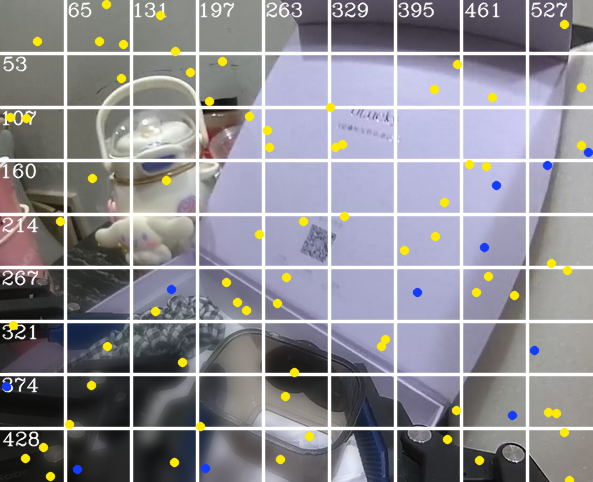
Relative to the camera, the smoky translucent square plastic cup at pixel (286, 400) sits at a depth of 4 in.
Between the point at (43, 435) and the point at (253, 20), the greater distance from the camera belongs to the point at (253, 20).
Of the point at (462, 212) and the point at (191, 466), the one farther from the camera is the point at (462, 212).
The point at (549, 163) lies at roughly 5 in from the camera.
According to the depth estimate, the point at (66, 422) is 3 in from the camera.
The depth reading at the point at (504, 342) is 6 in.
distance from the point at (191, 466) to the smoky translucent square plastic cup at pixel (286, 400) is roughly 2 in
